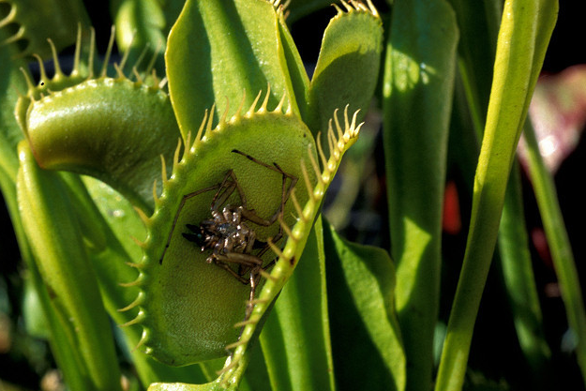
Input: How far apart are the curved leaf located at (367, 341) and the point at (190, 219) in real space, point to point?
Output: Approximately 3.5 centimeters.
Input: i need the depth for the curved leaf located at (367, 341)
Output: The camera is 12.1 centimeters from the curved leaf located at (367, 341).
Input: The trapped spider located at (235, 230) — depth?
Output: About 9.5 centimeters.
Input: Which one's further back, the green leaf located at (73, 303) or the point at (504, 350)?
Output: The point at (504, 350) sits farther back.
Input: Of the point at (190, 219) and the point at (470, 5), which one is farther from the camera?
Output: I'd go with the point at (470, 5).
